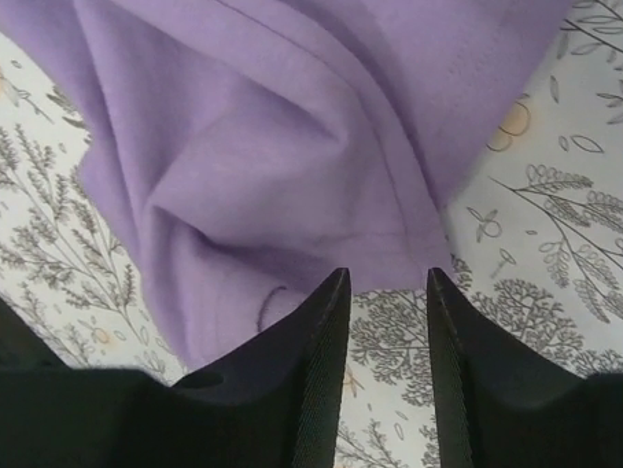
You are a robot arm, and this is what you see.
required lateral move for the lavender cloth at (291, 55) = left
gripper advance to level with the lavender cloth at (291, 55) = 4.2 cm
